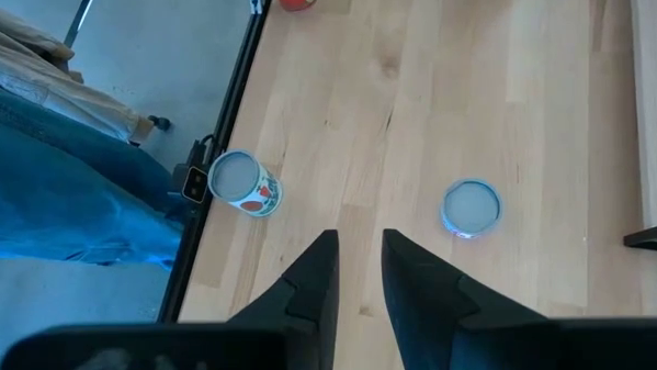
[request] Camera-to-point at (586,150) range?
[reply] 416 mm
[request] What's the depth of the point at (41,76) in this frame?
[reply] 984 mm
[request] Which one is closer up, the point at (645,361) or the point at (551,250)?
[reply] The point at (645,361)
